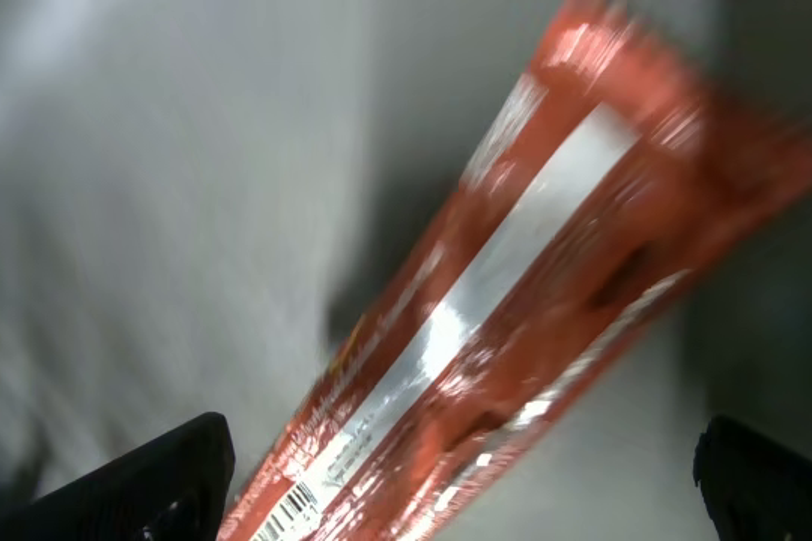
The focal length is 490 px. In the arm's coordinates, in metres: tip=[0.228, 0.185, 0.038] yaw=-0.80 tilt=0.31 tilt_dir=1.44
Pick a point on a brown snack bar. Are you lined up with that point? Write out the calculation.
Brown snack bar: at (627, 173)
Where the gripper would land: (468, 412)
Offset right in the image: about 0.030 m
Offset up in the image: about 0.052 m
Image right, in the arm's axes = (cos(yaw), sin(yaw)) = (cos(-0.80), sin(-0.80)) = (0.697, -0.717)
Image up, in the arm's axes = (-sin(yaw), cos(yaw)) = (0.717, 0.697)
Move = offset right * image right + offset up * image up = 0.030 * (0.697, -0.717) + 0.052 * (0.717, 0.697) = (0.058, 0.015) m
Goal = tip + move = (0.228, 0.185) + (0.058, 0.015) = (0.286, 0.200) m
Length of the move = sqrt(0.058^2 + 0.015^2) = 0.060 m
Lined up (within 0.02 m)? 0.060 >= 0.02, so no
